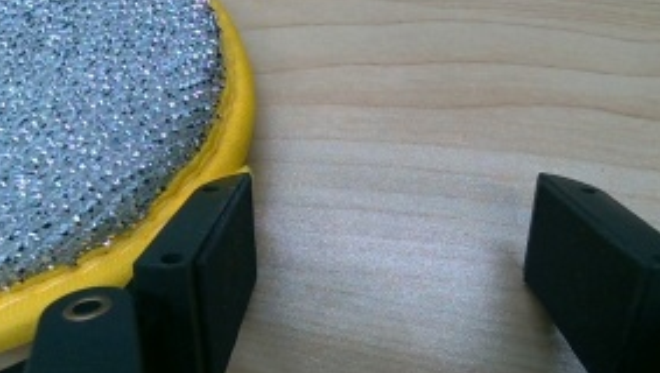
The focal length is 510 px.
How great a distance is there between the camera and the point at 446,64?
14.2 centimetres

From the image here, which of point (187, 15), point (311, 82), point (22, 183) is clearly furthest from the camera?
point (311, 82)

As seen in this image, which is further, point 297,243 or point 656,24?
point 656,24

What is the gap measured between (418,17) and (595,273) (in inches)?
3.92

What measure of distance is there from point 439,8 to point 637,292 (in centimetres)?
11.0

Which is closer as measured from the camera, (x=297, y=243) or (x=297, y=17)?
(x=297, y=243)

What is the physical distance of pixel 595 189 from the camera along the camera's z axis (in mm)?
87

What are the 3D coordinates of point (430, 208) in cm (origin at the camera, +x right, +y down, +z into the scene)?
(2.5, 0.5, 12.3)

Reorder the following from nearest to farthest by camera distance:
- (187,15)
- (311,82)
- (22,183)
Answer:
(22,183) → (187,15) → (311,82)

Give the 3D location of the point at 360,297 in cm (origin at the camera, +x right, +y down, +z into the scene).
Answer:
(0.7, 2.5, 11.3)

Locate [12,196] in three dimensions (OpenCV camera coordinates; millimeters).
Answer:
(-58, 2, 96)

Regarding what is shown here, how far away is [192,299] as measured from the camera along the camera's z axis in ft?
0.215

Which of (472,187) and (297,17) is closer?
(472,187)

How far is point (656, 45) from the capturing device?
14.3 centimetres

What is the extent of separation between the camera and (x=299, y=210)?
0.123 meters

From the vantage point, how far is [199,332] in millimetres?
67

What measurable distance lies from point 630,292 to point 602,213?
0.052 feet

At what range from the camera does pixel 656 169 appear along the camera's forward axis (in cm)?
12.5

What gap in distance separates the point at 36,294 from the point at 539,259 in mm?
91

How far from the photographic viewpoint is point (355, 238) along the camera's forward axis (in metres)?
0.120

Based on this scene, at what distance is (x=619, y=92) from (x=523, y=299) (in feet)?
0.221

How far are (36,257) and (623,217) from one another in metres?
0.099

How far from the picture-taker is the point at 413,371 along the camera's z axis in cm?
10.6
